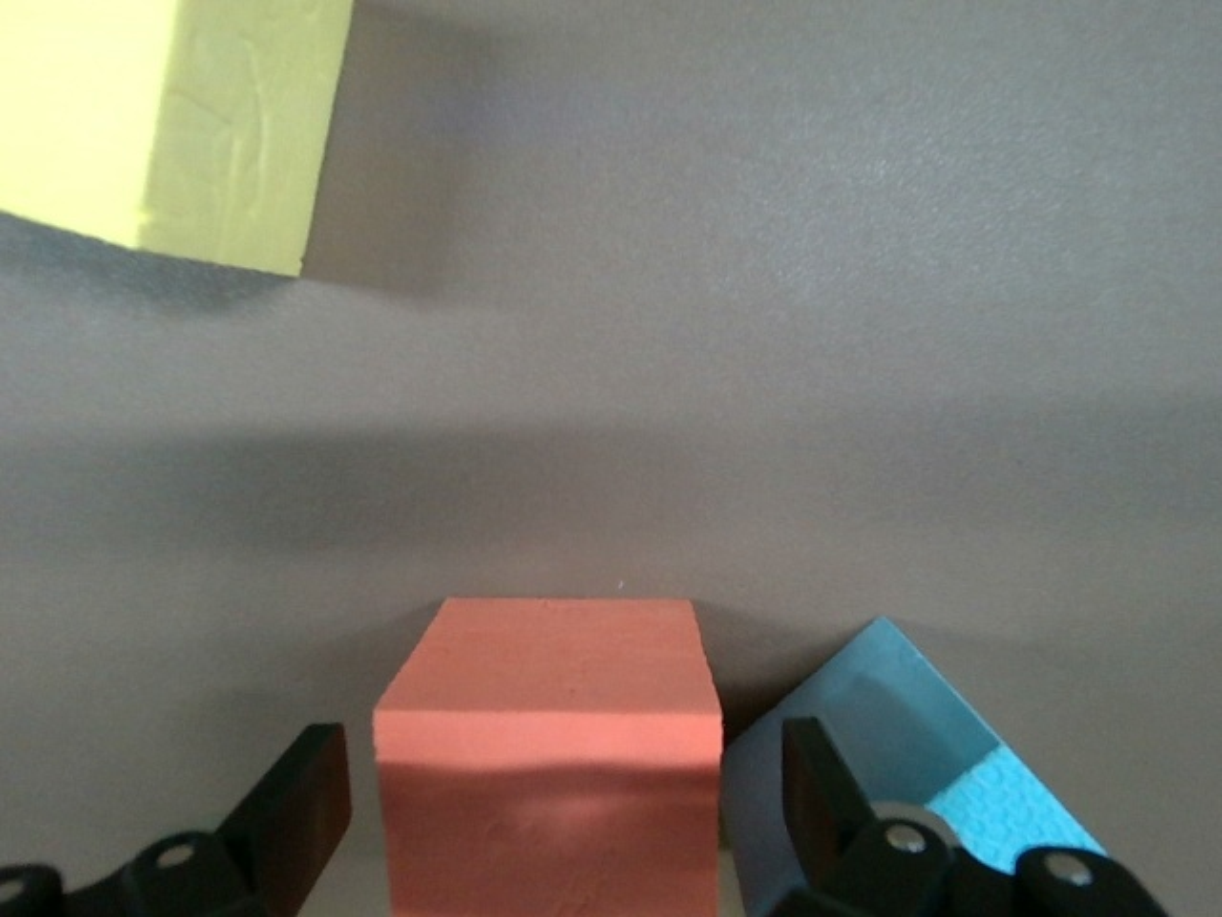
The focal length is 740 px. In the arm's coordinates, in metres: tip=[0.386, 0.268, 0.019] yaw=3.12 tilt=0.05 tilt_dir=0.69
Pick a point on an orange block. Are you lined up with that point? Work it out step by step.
Orange block: at (548, 730)
Spot straight below the gripper: (566, 730)
Gap right in the picture ≈ 0.001 m
Gap up in the picture ≈ 0.019 m
Picture right, in the arm's axes = (cos(yaw), sin(yaw)) = (cos(3.12), sin(3.12)) = (-1.000, 0.022)
Picture up, in the arm's axes = (-sin(yaw), cos(yaw)) = (-0.022, -1.000)
Move = gap right × picture right + gap up × picture up = 0.001 × (-1.000, 0.022) + 0.019 × (-0.022, -1.000) = (-0.001, -0.019) m
New position = tip + move = (0.386, 0.268) + (-0.001, -0.019) = (0.385, 0.249) m
Distance to move = √((-0.001)² + (-0.019)²) = 0.019 m
Lined up (within 0.02 m)? 0.019 < 0.02, so yes
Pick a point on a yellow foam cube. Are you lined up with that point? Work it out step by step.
Yellow foam cube: at (163, 123)
Spot straight below the gripper: (566, 730)
Gap right in the picture ≈ -0.058 m
Gap up in the picture ≈ 0.119 m
Picture right, in the arm's axes = (cos(yaw), sin(yaw)) = (cos(3.12), sin(3.12)) = (-1.000, 0.022)
Picture up, in the arm's axes = (-sin(yaw), cos(yaw)) = (-0.022, -1.000)
Move = gap right × picture right + gap up × picture up = -0.058 × (-1.000, 0.022) + 0.119 × (-0.022, -1.000) = (0.055, -0.120) m
New position = tip + move = (0.386, 0.268) + (0.055, -0.120) = (0.441, 0.148) m
Distance to move = √(0.055² + (-0.120)²) = 0.132 m
Lined up (within 0.02 m)? 0.132 ≥ 0.02, so no
